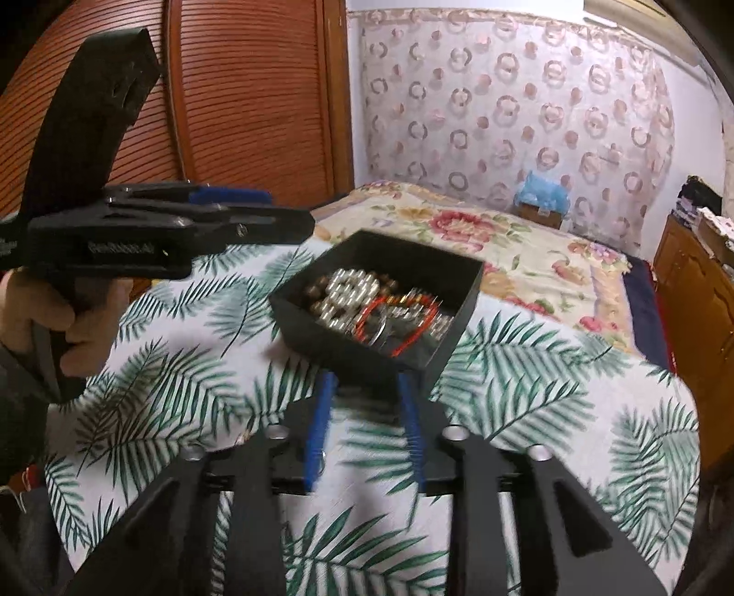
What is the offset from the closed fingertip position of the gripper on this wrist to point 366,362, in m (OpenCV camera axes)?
(0.000, -0.004, 0.041)

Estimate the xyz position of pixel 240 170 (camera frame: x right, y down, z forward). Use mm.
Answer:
(-449, -502, 861)

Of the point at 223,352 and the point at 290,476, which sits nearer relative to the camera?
the point at 290,476

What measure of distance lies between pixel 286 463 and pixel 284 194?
3.907 ft

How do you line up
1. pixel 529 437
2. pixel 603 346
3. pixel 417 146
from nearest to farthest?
pixel 529 437 → pixel 603 346 → pixel 417 146

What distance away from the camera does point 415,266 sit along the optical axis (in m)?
0.260

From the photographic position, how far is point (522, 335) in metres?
0.227

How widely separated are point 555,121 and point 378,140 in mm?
1361

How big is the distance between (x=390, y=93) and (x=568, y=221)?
157.9cm

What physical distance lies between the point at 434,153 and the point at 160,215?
83.70 inches

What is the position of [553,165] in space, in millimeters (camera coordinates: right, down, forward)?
(1241, -951, 1378)

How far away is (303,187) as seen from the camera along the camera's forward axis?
116.6 cm

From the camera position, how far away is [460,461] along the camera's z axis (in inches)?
2.70

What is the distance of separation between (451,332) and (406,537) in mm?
131

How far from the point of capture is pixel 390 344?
0.197 metres

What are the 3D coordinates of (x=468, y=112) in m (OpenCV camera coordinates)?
(0.697, -1.334, 1.481)

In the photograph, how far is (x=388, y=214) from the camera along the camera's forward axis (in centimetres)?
112.8

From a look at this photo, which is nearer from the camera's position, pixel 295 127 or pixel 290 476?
pixel 290 476

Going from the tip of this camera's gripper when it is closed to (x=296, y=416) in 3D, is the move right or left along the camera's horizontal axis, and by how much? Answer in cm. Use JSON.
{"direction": "left", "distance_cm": 2.4}

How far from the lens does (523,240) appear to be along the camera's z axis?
0.968 meters

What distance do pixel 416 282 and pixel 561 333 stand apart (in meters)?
0.153

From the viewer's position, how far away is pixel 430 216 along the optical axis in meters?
1.131

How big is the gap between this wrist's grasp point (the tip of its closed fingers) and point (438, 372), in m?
0.079

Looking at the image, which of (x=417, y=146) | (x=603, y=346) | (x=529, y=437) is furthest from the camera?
(x=417, y=146)

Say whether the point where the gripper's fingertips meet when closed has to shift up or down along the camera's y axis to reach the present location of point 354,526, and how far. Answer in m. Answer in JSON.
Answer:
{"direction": "down", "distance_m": 0.088}

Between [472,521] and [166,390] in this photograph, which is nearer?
[472,521]

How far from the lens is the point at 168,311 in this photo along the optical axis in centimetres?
29.0
